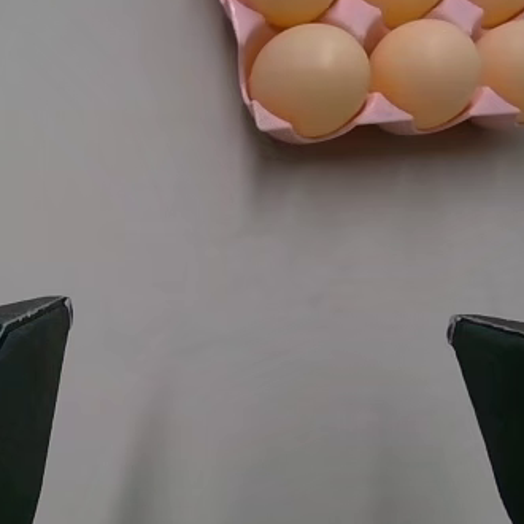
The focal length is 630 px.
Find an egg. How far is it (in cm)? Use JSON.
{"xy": [310, 77], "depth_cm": 21.5}
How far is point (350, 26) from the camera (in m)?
0.238
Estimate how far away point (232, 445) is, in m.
0.192
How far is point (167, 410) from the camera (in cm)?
19.5
